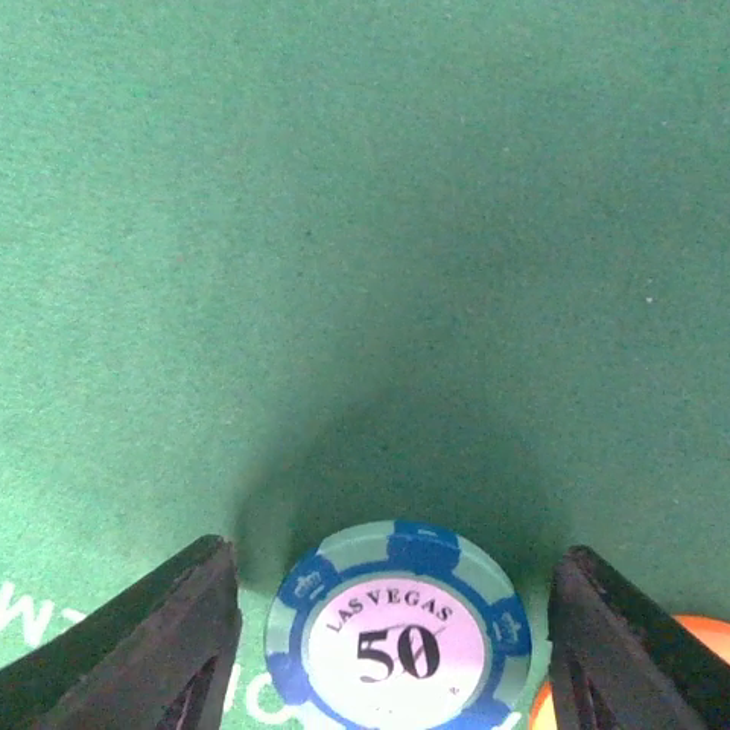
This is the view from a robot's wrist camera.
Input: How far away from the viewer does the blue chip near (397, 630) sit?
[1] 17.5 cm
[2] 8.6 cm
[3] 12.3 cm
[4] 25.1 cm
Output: 2
